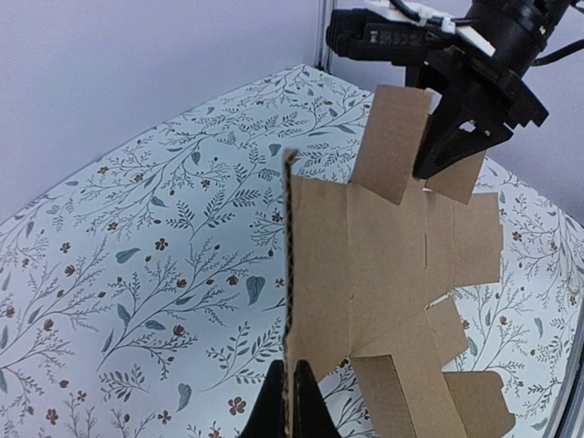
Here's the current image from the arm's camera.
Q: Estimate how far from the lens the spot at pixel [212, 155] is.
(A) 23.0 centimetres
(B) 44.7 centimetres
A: B
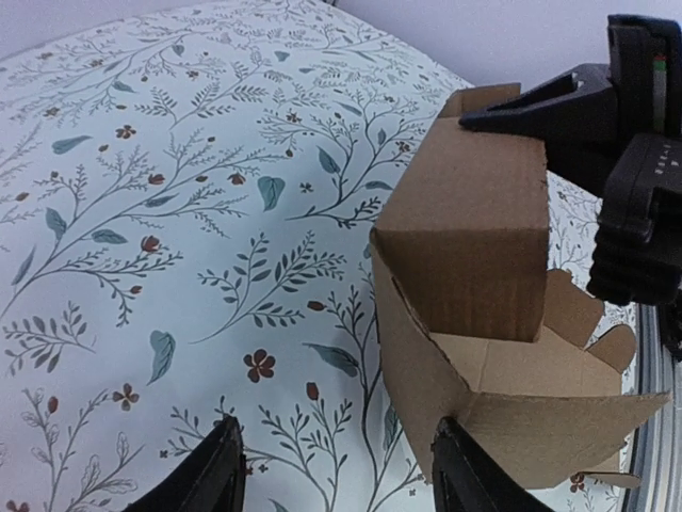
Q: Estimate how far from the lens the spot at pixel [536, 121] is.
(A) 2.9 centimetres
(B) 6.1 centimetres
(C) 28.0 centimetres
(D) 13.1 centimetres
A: D
